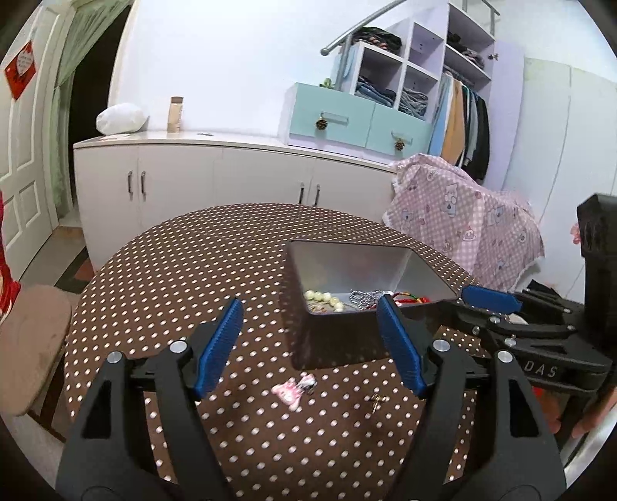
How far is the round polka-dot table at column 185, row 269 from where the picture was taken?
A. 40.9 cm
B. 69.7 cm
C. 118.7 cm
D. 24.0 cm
D. 24.0 cm
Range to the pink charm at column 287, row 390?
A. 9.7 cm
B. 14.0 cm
B. 14.0 cm
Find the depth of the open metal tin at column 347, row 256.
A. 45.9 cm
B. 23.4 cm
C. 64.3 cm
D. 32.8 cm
B. 23.4 cm
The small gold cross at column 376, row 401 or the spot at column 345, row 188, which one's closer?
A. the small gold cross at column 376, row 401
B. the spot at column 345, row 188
A. the small gold cross at column 376, row 401
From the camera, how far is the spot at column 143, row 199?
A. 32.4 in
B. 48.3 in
A. 32.4 in
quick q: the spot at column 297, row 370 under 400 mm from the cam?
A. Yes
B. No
A. Yes
